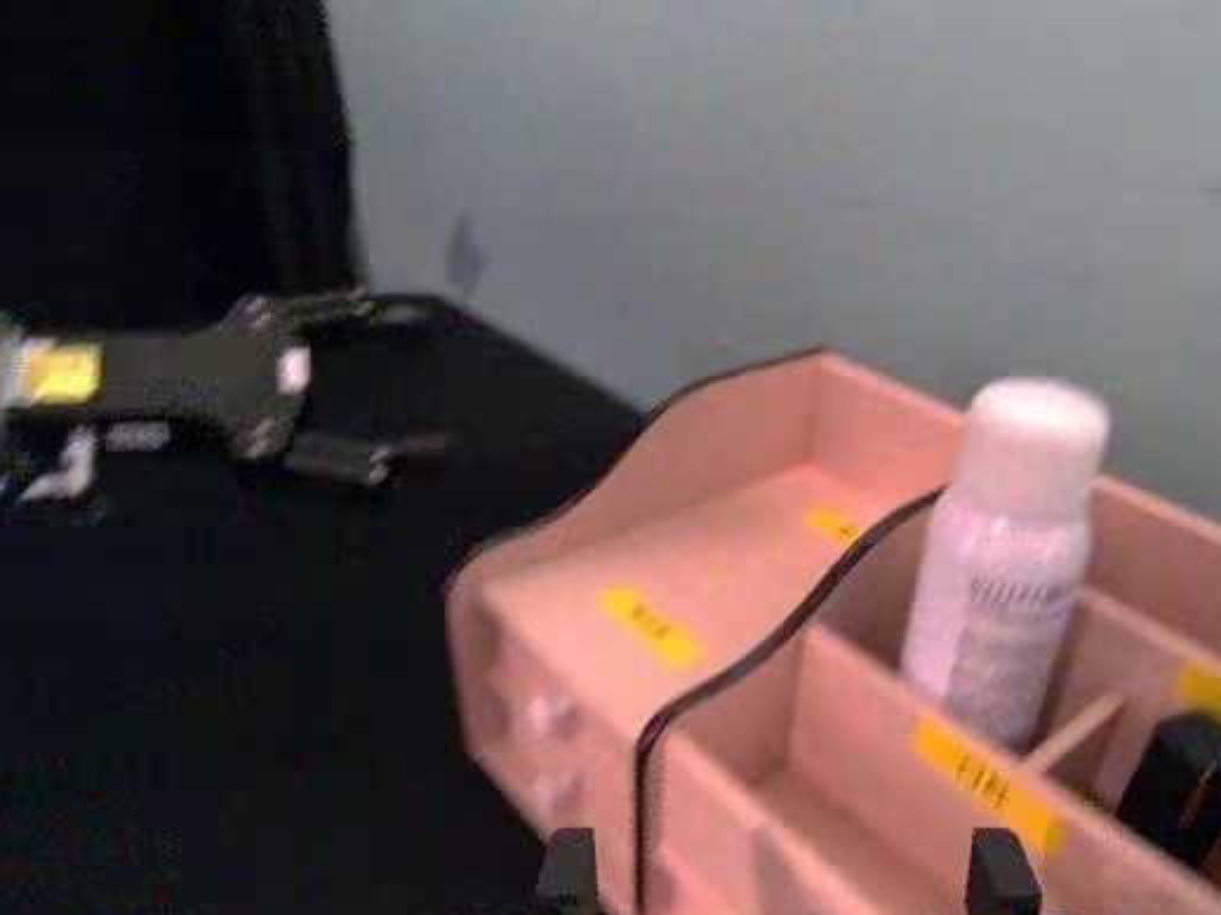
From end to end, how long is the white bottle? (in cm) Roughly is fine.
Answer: 10 cm
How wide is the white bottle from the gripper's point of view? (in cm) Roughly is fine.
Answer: 4 cm
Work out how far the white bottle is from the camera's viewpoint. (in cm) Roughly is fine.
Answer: 24 cm
